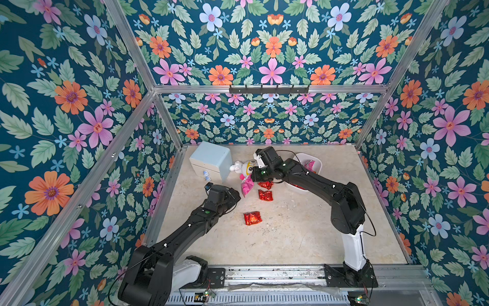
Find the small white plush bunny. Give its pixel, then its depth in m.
(236, 167), 1.057 m
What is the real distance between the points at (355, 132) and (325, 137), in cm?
18.7
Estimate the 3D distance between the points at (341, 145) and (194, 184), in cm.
95.4
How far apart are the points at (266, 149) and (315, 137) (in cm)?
61.4
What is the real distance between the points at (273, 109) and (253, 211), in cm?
57.4
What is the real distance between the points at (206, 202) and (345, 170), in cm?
83.4
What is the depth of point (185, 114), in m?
1.08
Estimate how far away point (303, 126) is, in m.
1.16
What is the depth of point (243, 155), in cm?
117.5
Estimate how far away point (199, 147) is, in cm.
100.6
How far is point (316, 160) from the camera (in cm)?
106.8
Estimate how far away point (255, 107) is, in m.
1.06
